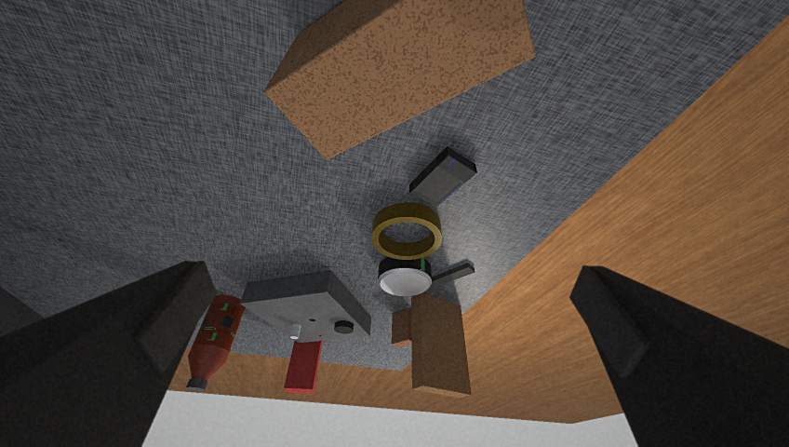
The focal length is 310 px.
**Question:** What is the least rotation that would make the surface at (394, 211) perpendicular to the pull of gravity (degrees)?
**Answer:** 90 degrees

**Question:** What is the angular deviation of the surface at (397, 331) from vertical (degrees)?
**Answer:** 0 degrees

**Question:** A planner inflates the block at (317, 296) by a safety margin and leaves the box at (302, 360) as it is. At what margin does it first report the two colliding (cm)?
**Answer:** 3 centimetres

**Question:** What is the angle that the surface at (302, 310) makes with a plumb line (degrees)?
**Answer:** 90 degrees

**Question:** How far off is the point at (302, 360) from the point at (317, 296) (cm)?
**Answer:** 26 centimetres

